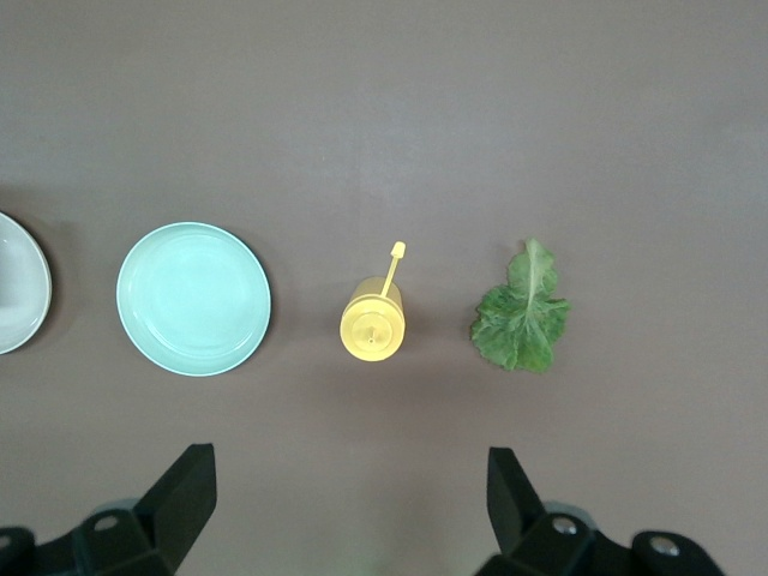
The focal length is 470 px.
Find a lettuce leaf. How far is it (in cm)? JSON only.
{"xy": [519, 324], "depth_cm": 58.5}
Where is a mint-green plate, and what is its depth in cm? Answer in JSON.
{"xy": [193, 288], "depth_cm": 60.1}
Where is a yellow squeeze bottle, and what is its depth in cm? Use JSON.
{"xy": [372, 318], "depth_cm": 43.4}
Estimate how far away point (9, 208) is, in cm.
60.1
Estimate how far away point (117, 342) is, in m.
0.62
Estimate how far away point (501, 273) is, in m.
0.59
